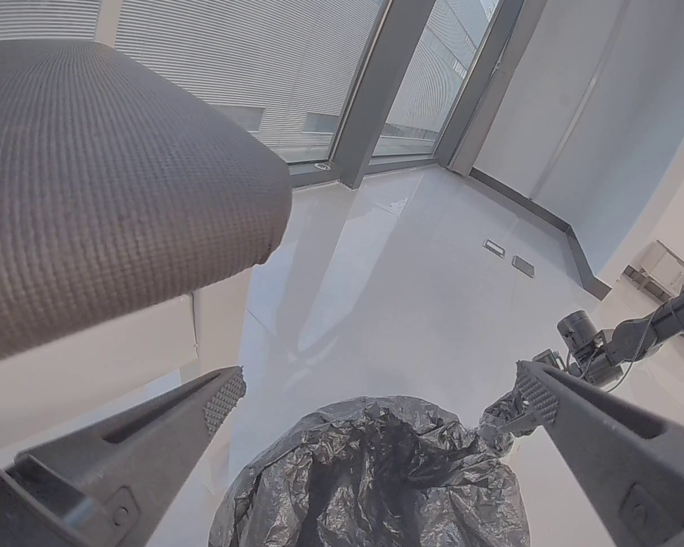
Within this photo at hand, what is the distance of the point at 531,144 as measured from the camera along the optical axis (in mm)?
1849

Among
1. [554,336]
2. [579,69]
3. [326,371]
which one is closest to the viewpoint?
[326,371]

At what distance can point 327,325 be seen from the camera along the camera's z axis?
648mm

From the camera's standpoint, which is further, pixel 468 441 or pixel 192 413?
pixel 468 441

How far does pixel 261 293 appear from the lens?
0.653 meters

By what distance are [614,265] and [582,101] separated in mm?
1339

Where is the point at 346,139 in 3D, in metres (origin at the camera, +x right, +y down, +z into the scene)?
(0.013, -0.553, 1.135)

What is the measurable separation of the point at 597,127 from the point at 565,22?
0.859 metres

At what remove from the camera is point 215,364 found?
0.152 metres

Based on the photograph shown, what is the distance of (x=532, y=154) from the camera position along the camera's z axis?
1880mm

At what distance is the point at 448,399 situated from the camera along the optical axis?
0.587 meters

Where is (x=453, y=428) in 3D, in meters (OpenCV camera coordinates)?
(0.101, 0.149, 0.253)

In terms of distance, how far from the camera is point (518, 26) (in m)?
1.472

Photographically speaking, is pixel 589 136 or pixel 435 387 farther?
pixel 589 136

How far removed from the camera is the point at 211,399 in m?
0.084

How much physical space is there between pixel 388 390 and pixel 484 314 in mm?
450

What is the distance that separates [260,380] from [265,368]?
0.025 m

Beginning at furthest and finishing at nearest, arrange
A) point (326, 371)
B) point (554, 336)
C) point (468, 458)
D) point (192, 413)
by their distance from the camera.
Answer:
point (554, 336), point (326, 371), point (468, 458), point (192, 413)

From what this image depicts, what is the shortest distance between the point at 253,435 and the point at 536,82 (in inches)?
102.73

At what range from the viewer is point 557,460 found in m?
0.497

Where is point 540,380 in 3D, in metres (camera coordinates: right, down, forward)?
(0.058, 0.034, 0.075)

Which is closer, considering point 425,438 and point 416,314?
point 425,438

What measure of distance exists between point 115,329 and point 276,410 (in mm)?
437
